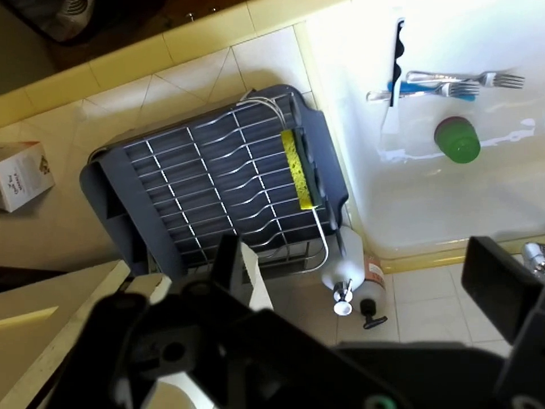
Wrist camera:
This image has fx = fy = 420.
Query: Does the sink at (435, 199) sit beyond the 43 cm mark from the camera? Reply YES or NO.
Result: YES
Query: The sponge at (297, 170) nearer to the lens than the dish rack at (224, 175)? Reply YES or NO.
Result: YES
